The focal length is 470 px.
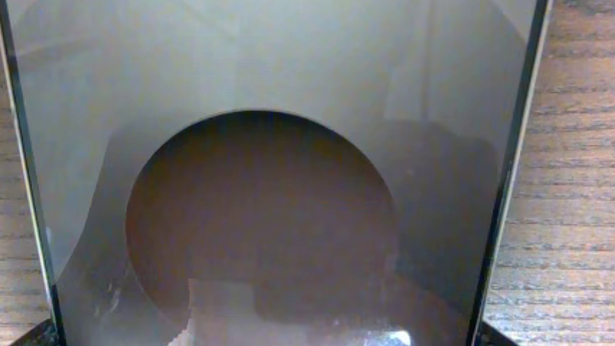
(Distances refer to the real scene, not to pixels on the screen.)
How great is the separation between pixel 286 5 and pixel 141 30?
2.3 centimetres

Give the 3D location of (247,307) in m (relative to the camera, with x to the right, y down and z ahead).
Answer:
(-0.012, 0.027, 0.091)

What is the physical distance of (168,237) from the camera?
8.5 centimetres

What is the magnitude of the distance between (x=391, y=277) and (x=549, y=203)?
1.26 inches

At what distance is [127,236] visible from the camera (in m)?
0.083

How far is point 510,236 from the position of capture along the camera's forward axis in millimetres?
90

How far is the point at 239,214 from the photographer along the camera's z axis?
84 mm

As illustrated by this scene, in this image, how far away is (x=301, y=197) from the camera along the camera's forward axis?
8.3cm

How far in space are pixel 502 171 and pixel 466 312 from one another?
0.029 meters

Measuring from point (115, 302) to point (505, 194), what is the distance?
0.248 ft

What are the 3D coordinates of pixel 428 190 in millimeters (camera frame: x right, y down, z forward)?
(21, 3, 84)

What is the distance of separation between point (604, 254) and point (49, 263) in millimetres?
106

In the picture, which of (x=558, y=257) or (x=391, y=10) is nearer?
(x=391, y=10)

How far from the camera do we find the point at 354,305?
0.091 m

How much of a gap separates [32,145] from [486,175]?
0.261ft

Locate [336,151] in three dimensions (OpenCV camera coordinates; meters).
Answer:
(0.005, -0.004, 0.080)

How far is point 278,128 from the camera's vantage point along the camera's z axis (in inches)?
3.08

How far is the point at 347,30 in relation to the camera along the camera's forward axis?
0.239 feet

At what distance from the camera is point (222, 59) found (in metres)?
0.073

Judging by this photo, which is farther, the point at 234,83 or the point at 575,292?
the point at 575,292
